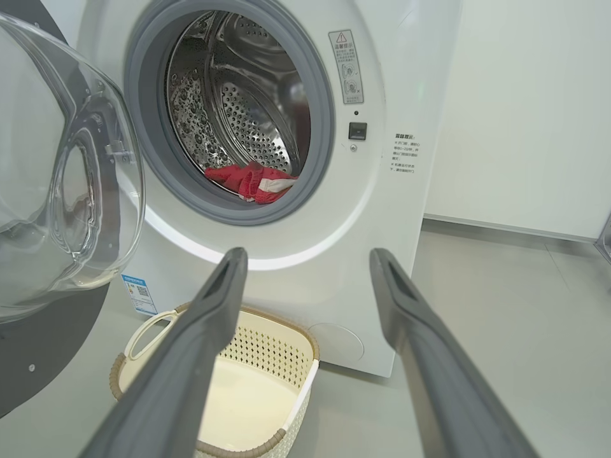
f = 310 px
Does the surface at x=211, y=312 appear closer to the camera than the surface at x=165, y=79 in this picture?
yes
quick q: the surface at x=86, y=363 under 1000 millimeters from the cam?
yes
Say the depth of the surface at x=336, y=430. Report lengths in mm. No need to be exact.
502 millimeters
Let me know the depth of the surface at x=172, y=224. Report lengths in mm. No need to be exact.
555 millimeters
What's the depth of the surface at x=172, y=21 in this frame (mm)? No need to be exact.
405 millimeters
